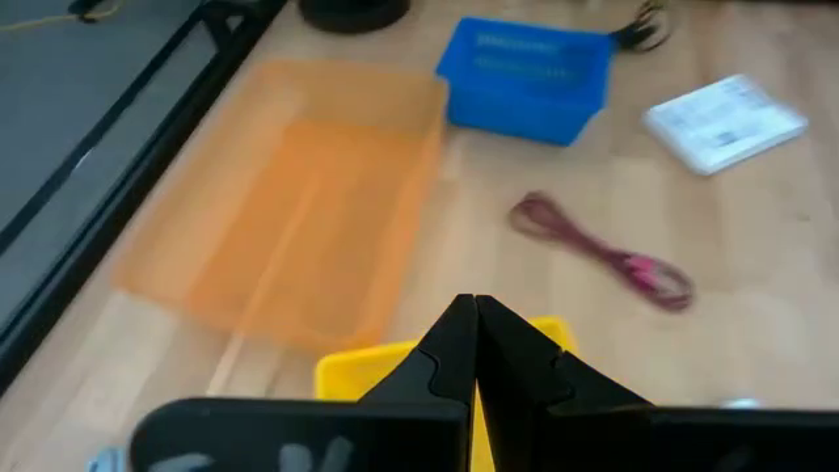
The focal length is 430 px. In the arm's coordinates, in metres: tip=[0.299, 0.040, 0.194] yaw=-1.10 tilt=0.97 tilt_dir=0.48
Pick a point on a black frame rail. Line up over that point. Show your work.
Black frame rail: pixel (36, 315)
Where the gripper would land: (443, 451)
Offset right in the image ≈ -0.310 m
Offset up in the image ≈ 0.092 m
Image right, in the arm's axes = (cos(yaw), sin(yaw)) = (cos(-1.10), sin(-1.10)) = (0.454, -0.891)
Image up, in the arm's axes = (-sin(yaw), cos(yaw)) = (0.891, 0.454)
Move = offset right · image right + offset up · image up = -0.310 · (0.454, -0.891) + 0.092 · (0.891, 0.454) = (-0.059, 0.318) m
Goal = tip + move = (0.299, 0.040) + (-0.059, 0.318) = (0.240, 0.358) m
Length of the move = √((-0.059)² + 0.318²) = 0.323 m
Lined up before the move (within 0.02 m)? 0.323 ≥ 0.02, so no
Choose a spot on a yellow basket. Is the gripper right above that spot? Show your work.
Yellow basket: pixel (350, 371)
Where the gripper would land: (443, 451)
Offset right in the image ≈ -0.057 m
Offset up in the image ≈ 0.038 m
Image right, in the arm's axes = (cos(yaw), sin(yaw)) = (cos(-1.10), sin(-1.10)) = (0.454, -0.891)
Image up, in the arm's axes = (-sin(yaw), cos(yaw)) = (0.891, 0.454)
Move = offset right · image right + offset up · image up = -0.057 · (0.454, -0.891) + 0.038 · (0.891, 0.454) = (0.008, 0.068) m
Goal = tip + move = (0.299, 0.040) + (0.008, 0.068) = (0.307, 0.108) m
Length of the move = √(0.008² + 0.068²) = 0.068 m
Lined up (within 0.02 m)? 0.068 ≥ 0.02, so no
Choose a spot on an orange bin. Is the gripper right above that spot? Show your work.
Orange bin: pixel (269, 251)
Where the gripper would land: (443, 451)
Offset right in the image ≈ -0.146 m
Offset up in the image ≈ 0.155 m
Image right, in the arm's axes = (cos(yaw), sin(yaw)) = (cos(-1.10), sin(-1.10)) = (0.454, -0.891)
Image up, in the arm's axes = (-sin(yaw), cos(yaw)) = (0.891, 0.454)
Move = offset right · image right + offset up · image up = -0.146 · (0.454, -0.891) + 0.155 · (0.891, 0.454) = (0.072, 0.200) m
Goal = tip + move = (0.299, 0.040) + (0.072, 0.200) = (0.371, 0.240) m
Length of the move = √(0.072² + 0.200²) = 0.213 m
Lined up (within 0.02 m)? 0.213 ≥ 0.02, so no
